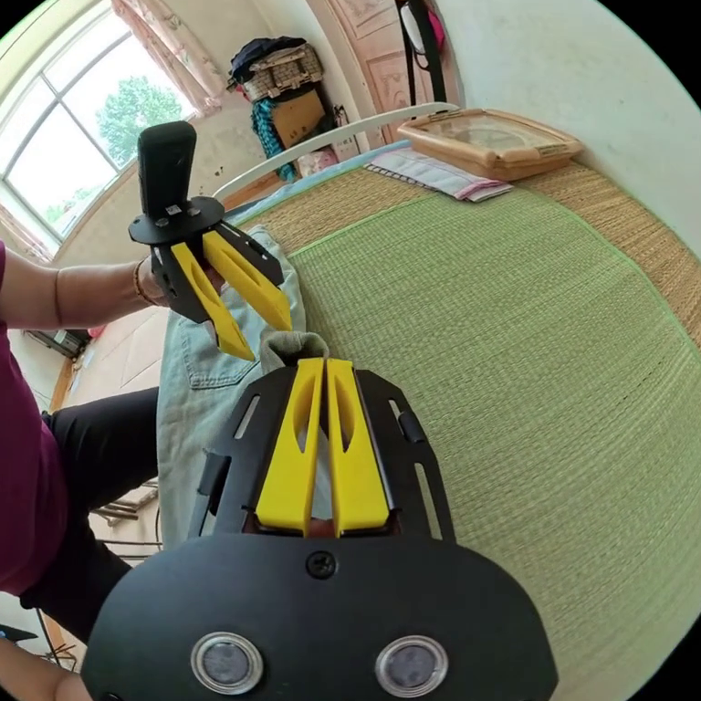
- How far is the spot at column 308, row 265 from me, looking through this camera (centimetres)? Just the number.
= 45
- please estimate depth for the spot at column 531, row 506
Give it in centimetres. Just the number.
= 18
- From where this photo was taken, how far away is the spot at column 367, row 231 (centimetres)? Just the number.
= 45
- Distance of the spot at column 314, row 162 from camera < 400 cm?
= yep
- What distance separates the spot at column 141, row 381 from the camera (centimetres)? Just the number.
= 138
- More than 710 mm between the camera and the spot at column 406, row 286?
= nope
